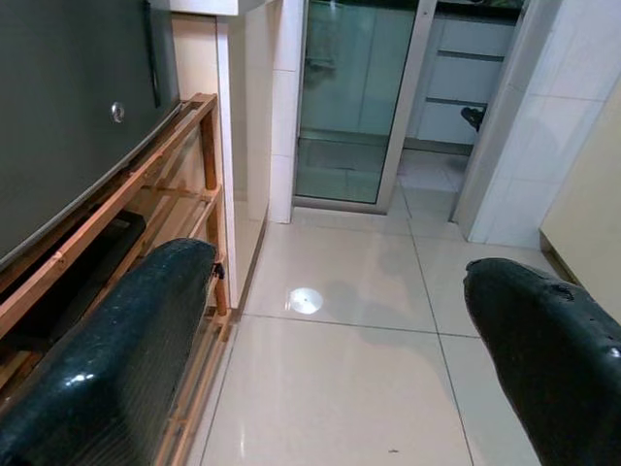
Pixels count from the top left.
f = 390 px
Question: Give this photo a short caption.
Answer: Gripper facing an indoor doorway

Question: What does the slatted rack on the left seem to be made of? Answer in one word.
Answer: Wood

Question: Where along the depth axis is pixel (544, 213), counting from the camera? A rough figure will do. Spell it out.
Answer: one thousand two hundred ninety-five millimetres

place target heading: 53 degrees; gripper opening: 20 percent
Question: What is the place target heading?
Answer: The place target heading is 53 degrees.

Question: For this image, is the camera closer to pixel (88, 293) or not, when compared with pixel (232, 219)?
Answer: yes

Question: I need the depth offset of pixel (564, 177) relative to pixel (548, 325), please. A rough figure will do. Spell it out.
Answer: one thousand one hundred fifty-one millimetres

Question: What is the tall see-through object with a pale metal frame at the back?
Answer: It is a glass door.

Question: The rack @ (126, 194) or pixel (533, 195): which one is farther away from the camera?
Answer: pixel (533, 195)

